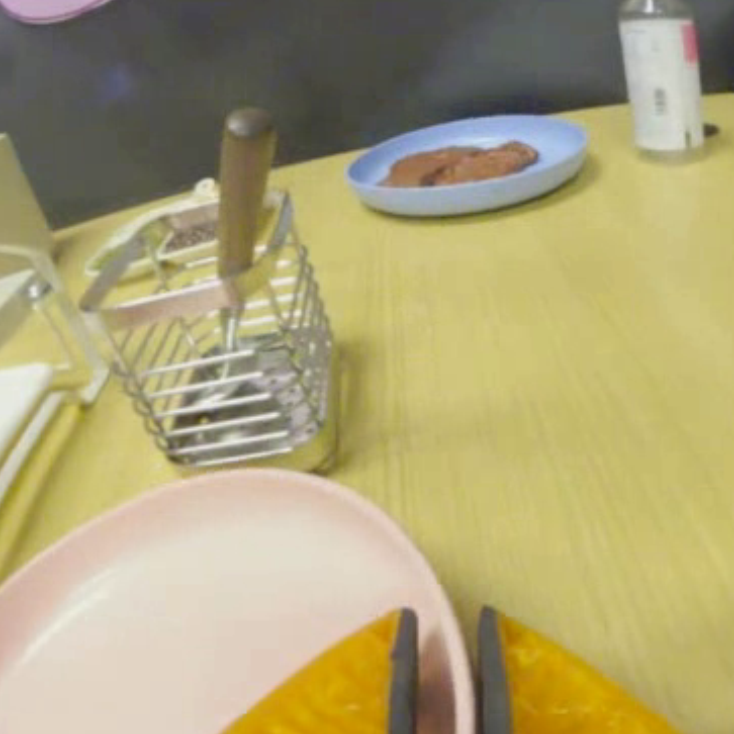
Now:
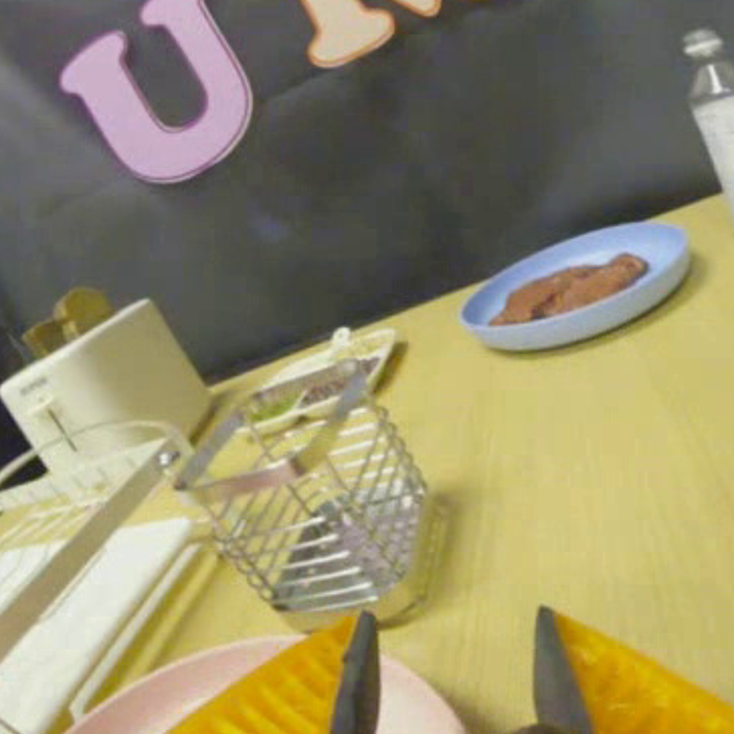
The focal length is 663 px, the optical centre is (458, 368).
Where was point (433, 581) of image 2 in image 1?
[343, 435]
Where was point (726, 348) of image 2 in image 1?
[615, 244]
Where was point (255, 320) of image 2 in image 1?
[106, 168]
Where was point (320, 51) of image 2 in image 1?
out of view
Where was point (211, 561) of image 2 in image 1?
[73, 411]
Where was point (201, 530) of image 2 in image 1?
[62, 378]
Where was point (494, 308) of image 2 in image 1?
[380, 172]
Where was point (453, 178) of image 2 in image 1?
[337, 53]
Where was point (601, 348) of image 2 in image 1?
[491, 223]
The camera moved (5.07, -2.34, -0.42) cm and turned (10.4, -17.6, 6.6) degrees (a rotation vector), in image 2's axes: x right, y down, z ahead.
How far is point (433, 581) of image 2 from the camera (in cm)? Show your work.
Same point in image 1: (343, 435)
Lens distortion: too large to triangulate
Estimated depth: about 27.3 cm
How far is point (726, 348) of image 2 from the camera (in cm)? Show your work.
Same point in image 1: (615, 244)
Lens distortion: too large to triangulate
Estimated depth: about 36.4 cm
